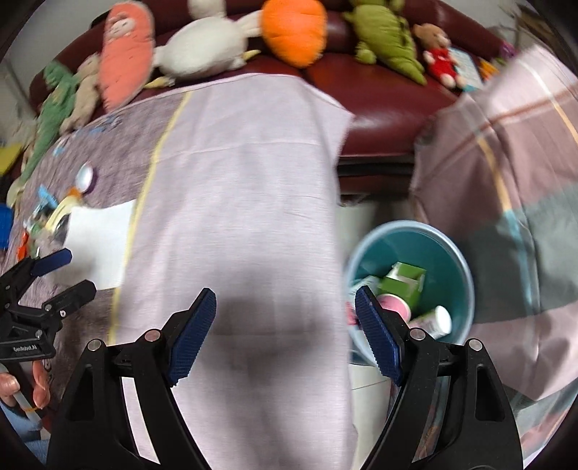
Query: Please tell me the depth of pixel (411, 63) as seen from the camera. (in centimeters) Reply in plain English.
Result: Measured from the camera, pixel (411, 63) is 48.4 centimeters away.
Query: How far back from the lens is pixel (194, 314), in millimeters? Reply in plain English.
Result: From the viewpoint of this photo, pixel (194, 314) is 87 millimeters away.
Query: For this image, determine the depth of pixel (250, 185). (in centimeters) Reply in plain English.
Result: From where the picture was taken, pixel (250, 185) is about 27.1 centimeters away.
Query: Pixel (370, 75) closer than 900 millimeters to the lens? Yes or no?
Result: yes
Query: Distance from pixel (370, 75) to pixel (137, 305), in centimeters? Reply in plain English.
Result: The segment joining pixel (137, 305) and pixel (370, 75) has a length of 80.5 centimeters.
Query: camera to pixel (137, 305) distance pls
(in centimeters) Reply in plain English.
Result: From where the picture was taken, pixel (137, 305) is about 20.5 centimeters away.
